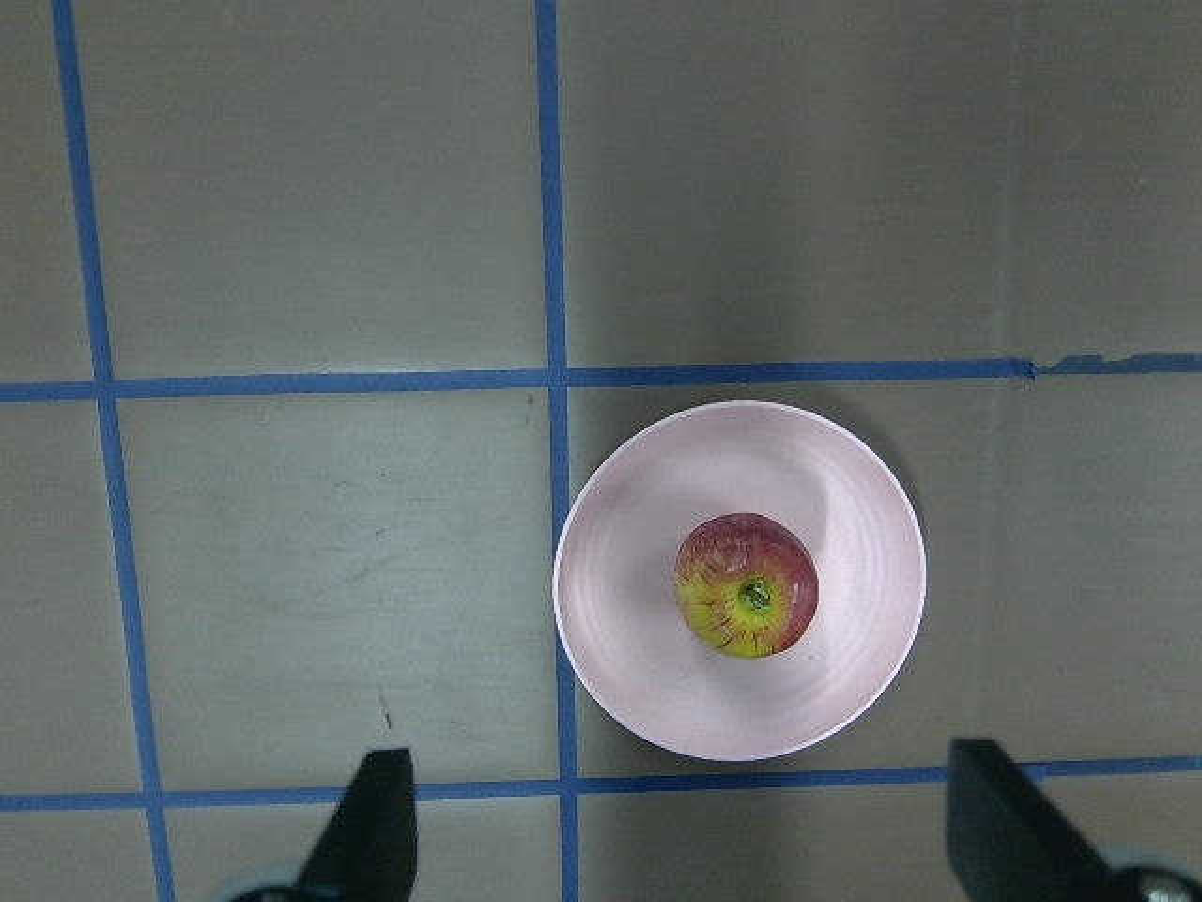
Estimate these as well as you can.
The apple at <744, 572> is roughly 6.9 cm across.
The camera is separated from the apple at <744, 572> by 41.6 cm.
